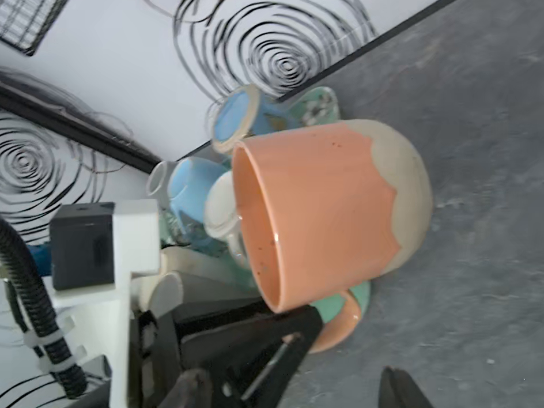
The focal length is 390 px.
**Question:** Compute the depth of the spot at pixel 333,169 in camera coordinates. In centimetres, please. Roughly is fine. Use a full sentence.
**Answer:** The spot at pixel 333,169 is at a depth of 18 centimetres.

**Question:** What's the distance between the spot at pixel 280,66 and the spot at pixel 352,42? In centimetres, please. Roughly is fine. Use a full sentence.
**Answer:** A string stretched from the spot at pixel 280,66 to the spot at pixel 352,42 would measure 12 centimetres.

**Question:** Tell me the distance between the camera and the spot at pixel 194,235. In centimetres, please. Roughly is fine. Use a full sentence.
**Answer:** The spot at pixel 194,235 lies at roughly 58 centimetres from the camera.

